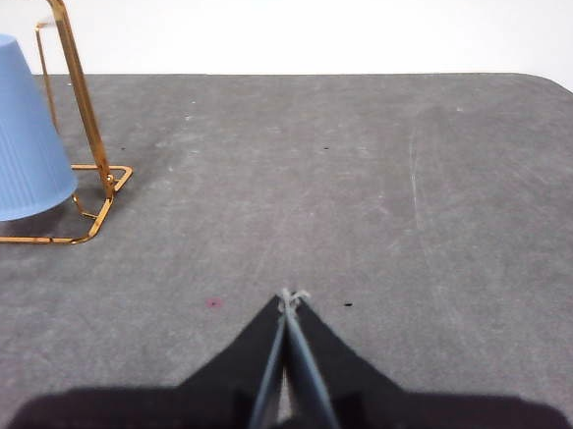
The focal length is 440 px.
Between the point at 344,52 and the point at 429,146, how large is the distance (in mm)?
295

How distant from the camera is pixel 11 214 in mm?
297

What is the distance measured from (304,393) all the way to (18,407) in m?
0.20

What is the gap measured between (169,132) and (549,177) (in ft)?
1.35

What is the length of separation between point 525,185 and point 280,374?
0.39 m

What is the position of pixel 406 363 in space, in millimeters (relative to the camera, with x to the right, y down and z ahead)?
(68, 85, 252)

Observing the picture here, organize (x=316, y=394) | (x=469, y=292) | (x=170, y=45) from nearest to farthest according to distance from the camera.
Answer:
(x=316, y=394)
(x=469, y=292)
(x=170, y=45)

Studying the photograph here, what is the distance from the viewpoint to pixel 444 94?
0.64 m

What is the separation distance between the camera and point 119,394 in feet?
0.18

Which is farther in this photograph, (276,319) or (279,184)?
(279,184)

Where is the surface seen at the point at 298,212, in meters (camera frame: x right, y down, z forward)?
(0.010, -0.002, 0.381)

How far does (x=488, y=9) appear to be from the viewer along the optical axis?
2.226ft

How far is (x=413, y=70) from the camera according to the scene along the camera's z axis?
28.81 inches

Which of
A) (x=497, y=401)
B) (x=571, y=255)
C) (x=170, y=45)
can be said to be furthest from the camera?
(x=170, y=45)

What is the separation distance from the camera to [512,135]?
1.698 feet

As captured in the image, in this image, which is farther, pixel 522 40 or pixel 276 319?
pixel 522 40

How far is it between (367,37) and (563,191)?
1.346ft

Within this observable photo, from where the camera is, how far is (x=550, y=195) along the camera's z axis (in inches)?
15.94

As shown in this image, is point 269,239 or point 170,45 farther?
point 170,45

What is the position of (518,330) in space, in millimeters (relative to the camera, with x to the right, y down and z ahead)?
(143, 72, 273)

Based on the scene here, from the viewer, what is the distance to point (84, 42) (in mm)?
695

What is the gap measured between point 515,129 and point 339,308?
0.38m

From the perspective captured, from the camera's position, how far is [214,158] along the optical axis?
0.47m
